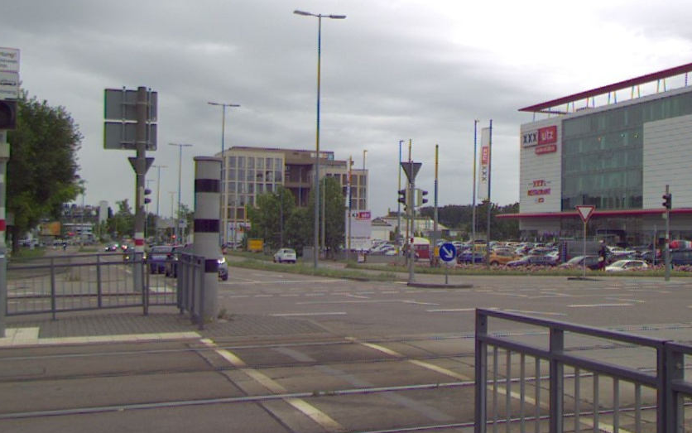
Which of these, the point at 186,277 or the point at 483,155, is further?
the point at 483,155

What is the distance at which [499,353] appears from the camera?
359 inches

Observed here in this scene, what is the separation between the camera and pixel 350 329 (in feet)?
36.6

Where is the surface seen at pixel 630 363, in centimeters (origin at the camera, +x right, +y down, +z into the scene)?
(296, 147, 840)

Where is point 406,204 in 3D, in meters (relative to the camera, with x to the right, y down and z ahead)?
(2.12, -0.42, 28.48)

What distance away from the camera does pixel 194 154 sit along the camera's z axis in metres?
12.8

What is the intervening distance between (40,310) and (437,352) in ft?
27.0

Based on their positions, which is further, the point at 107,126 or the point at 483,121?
the point at 483,121

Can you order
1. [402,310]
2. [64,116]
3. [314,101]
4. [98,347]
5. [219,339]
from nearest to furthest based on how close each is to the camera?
[98,347], [219,339], [402,310], [314,101], [64,116]

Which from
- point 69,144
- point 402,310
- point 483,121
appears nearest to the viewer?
point 402,310

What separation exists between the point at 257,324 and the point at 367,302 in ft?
15.5

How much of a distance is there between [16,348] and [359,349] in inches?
156

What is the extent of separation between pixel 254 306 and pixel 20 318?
4.05 m

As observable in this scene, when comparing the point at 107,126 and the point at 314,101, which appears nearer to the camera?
the point at 107,126

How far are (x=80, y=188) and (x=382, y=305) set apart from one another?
64385mm

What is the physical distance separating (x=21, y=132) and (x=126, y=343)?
122ft

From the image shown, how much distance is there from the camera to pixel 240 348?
940cm

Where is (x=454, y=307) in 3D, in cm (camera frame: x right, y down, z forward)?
(194, 156, 1459)

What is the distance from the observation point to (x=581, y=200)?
114ft

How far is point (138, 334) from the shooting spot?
1060 centimetres

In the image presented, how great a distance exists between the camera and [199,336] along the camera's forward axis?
10.3 metres

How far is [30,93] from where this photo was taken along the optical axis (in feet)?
150

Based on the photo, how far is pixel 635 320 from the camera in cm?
1197
